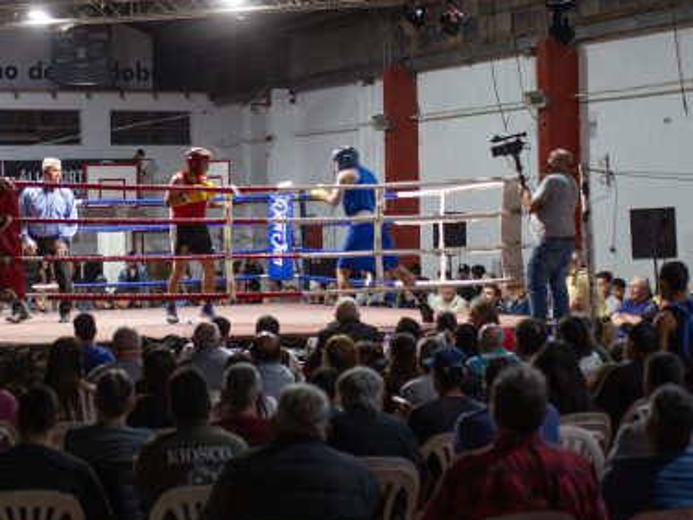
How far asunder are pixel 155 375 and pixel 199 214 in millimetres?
4600

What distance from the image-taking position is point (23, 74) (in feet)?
87.1

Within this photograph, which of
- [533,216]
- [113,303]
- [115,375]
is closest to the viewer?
[115,375]

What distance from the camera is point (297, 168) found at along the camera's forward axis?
26.5 meters

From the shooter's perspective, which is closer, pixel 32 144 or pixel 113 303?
pixel 113 303

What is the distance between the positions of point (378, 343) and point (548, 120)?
13.2 meters

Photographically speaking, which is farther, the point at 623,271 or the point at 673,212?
the point at 623,271

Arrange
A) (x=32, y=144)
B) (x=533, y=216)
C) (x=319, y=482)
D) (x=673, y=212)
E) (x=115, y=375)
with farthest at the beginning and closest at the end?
(x=32, y=144), (x=673, y=212), (x=533, y=216), (x=115, y=375), (x=319, y=482)

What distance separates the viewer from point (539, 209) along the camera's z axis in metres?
10.0

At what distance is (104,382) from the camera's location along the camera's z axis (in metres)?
5.18

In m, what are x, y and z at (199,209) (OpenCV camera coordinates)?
(-1.17, -0.40, 10.88)

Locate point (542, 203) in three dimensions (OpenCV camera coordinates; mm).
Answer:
(1382, -404, 9995)

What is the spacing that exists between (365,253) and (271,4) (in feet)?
25.4

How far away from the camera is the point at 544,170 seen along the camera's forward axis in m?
19.9

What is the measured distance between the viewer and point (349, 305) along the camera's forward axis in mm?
7887

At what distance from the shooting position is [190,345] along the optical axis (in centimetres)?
827

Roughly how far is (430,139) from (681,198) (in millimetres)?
5442

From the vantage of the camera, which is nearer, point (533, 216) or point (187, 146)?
point (533, 216)

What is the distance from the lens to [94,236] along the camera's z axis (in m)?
20.4

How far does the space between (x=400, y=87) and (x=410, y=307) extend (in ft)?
38.9

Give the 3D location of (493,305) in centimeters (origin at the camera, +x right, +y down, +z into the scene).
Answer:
(85, 26, 821)

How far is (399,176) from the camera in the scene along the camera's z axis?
2415 cm

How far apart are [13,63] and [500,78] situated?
33.2ft
